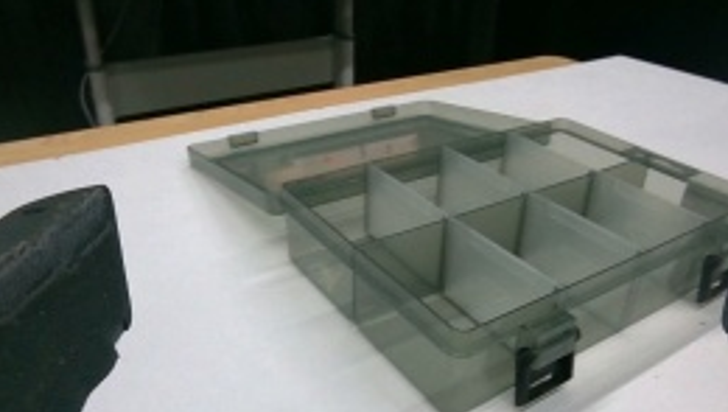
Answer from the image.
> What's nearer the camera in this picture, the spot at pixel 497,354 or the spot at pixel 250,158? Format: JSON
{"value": "spot at pixel 497,354"}
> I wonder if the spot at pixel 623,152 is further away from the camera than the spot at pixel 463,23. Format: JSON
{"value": false}
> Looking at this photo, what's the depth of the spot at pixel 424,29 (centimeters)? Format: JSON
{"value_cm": 259.6}
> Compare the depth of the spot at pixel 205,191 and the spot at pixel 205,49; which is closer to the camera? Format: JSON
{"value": "spot at pixel 205,191"}
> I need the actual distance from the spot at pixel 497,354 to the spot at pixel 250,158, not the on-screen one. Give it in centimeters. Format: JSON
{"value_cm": 24.5}
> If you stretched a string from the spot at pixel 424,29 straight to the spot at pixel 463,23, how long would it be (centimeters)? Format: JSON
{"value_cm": 20.7}
